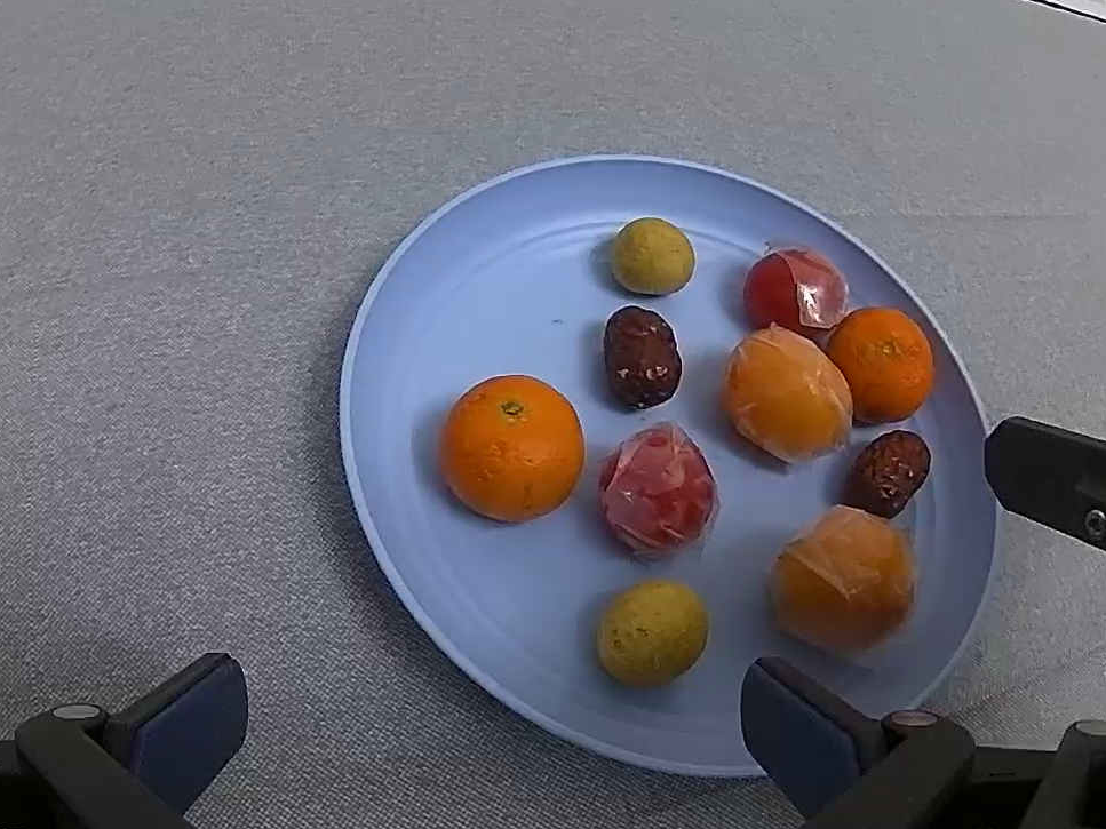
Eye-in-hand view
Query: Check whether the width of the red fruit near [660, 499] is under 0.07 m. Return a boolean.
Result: True
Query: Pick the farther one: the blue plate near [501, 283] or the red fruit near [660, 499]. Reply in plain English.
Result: Between the blue plate near [501, 283] and the red fruit near [660, 499], the greater distance from the camera belongs to the blue plate.
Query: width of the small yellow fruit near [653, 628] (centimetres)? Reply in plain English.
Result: To fit around the small yellow fruit near [653, 628], the fingers should spread 2.8 cm.
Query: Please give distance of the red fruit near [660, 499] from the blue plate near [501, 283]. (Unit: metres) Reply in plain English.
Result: The segment joining the red fruit near [660, 499] and the blue plate near [501, 283] has a length of 0.093 m.
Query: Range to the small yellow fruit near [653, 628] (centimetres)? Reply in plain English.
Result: The estimated depth of the small yellow fruit near [653, 628] from the camera is 20.4 cm.
